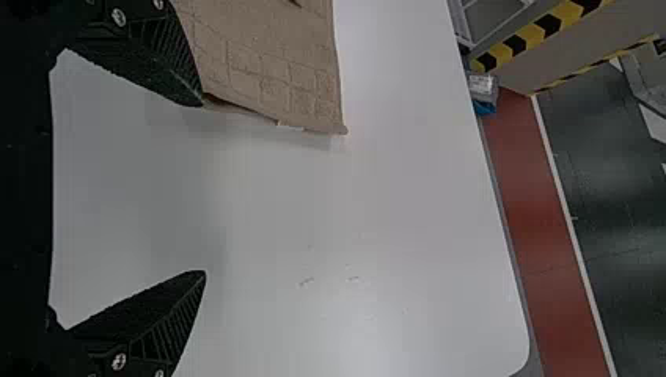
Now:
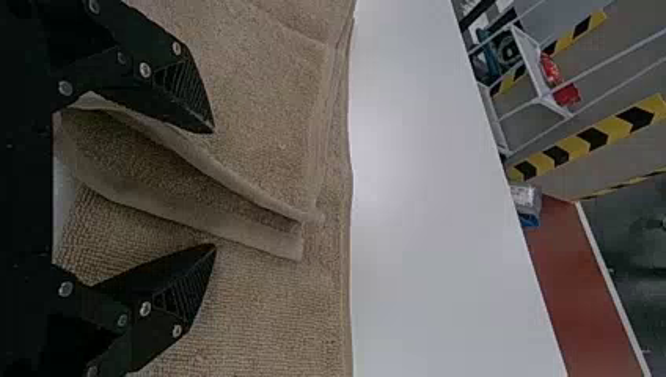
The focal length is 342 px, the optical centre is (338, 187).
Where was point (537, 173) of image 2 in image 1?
[497, 64]
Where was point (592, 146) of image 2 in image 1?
[547, 34]
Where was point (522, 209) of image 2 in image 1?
[480, 97]
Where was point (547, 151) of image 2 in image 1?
[507, 41]
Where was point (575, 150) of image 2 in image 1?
[531, 37]
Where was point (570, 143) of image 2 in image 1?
[527, 31]
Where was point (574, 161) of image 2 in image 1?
[530, 49]
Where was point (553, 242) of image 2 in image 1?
[508, 130]
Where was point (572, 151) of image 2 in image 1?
[529, 39]
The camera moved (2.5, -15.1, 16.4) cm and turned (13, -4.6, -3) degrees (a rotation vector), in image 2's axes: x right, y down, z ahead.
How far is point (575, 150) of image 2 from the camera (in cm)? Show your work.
In image 1: (531, 37)
Lens distortion: small
Without the rotation = (531, 37) rotated by (-13, 4.6, 3) degrees = (560, 128)
Parallax in y = 128 - 150 = -22 px
Pixels from centre = 128 - 187 = -59 px
Depth = (focal length * move down - pixels from centre * move ahead) / parallax = (342 * (-15.1) - (-59) * 16.4) / (-22) = (-5164.2 - (-967.6)) / (-22) = -4196.6 / (-22) = 190.8 cm
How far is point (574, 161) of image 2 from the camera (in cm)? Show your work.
In image 1: (530, 49)
Lens distortion: small
Without the rotation = (530, 49) rotated by (-13, 4.6, 3) degrees = (560, 139)
Parallax in y = 139 - 161 = -22 px
Pixels from centre = 139 - 187 = -48 px
Depth = (focal length * move down - pixels from centre * move ahead) / parallax = (342 * (-15.1) - (-48) * 16.4) / (-22) = (-5164.2 - (-787.2)) / (-22) = -4377 / (-22) = 199.0 cm
